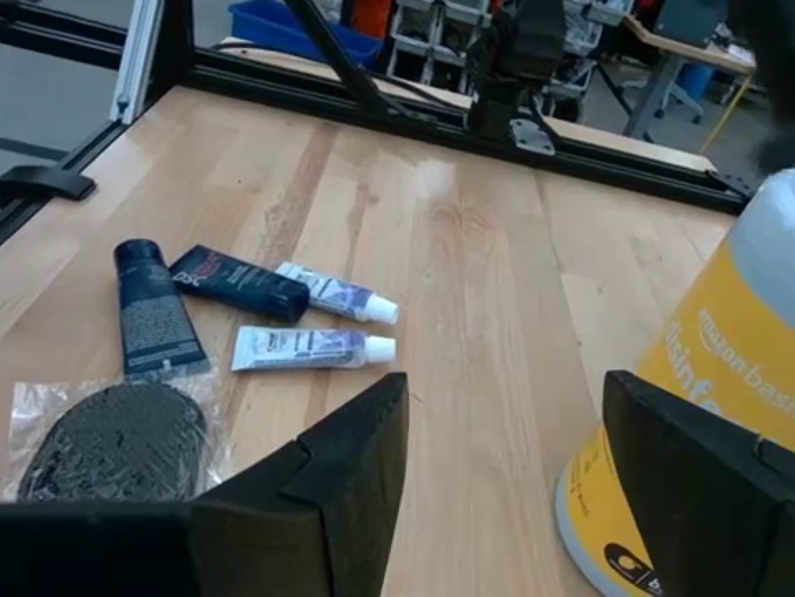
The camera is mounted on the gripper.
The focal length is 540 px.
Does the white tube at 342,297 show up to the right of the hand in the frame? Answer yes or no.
no
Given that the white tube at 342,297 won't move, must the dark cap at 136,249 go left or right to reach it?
right
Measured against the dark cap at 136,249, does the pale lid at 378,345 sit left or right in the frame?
right
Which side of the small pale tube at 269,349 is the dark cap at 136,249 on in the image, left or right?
left
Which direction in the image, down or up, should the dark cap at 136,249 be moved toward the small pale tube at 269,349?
down
